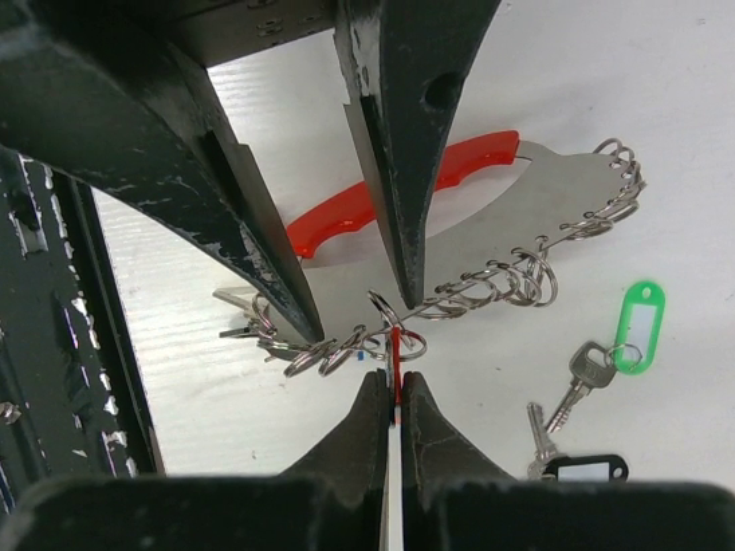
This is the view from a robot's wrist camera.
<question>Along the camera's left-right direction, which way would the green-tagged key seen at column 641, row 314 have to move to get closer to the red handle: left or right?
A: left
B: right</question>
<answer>A</answer>
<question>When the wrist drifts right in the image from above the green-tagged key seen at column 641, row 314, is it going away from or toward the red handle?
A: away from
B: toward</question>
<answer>A</answer>
